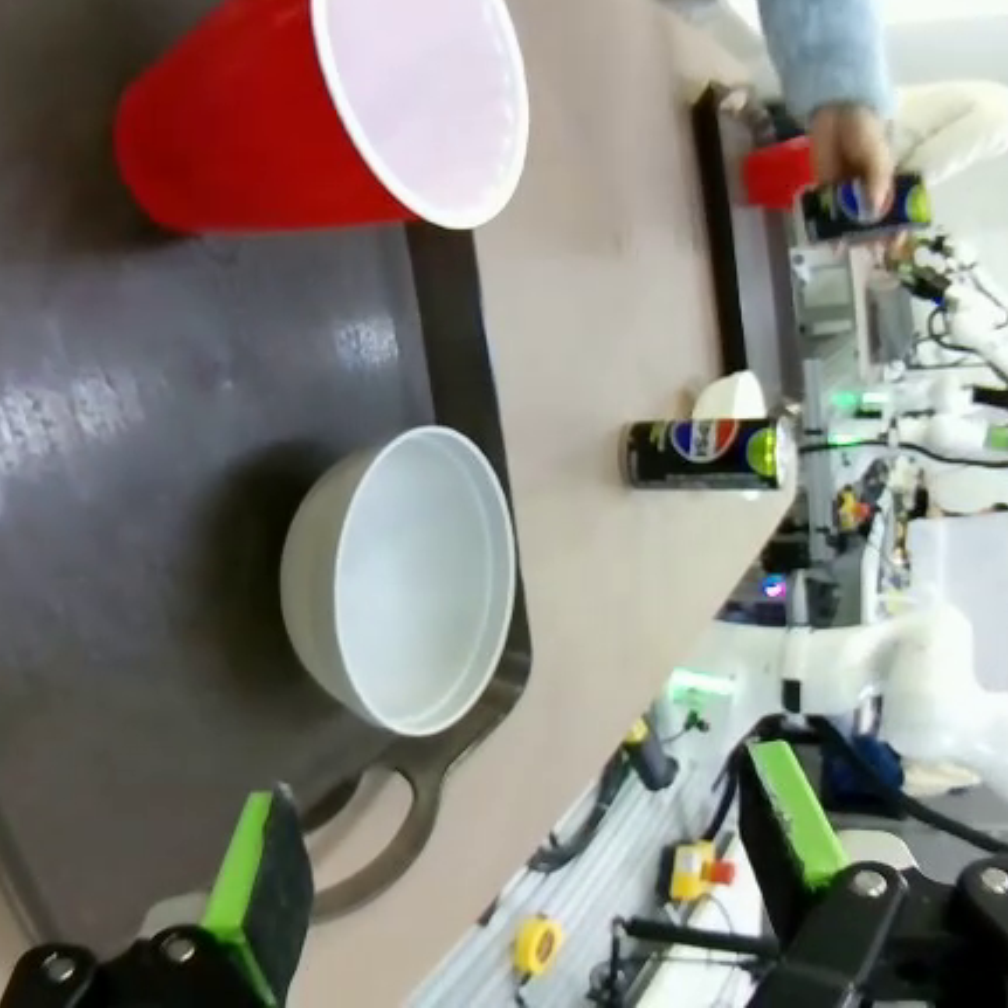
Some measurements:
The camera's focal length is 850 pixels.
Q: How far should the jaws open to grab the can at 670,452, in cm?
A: 4.7 cm
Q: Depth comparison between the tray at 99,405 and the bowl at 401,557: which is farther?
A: the bowl
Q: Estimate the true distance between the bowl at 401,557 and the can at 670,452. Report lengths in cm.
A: 28.9 cm
